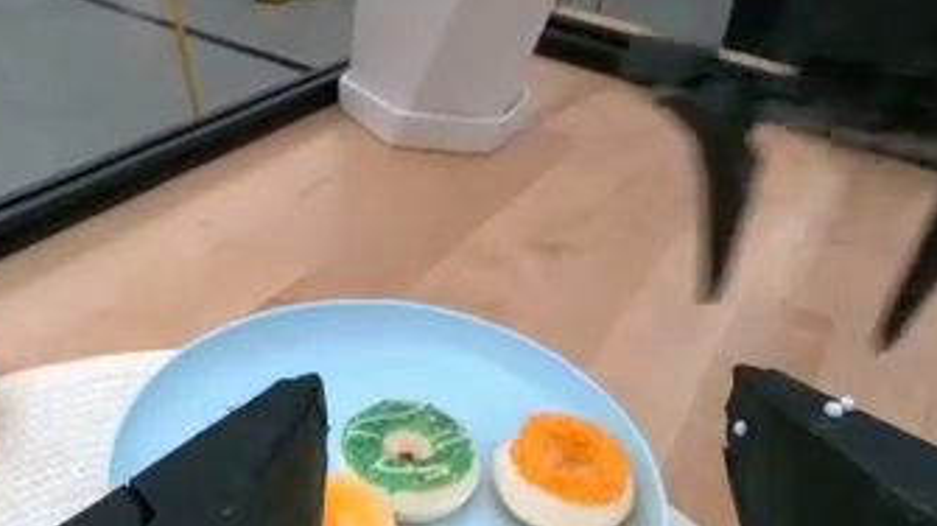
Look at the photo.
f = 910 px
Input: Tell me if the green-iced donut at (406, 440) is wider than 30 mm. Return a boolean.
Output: true
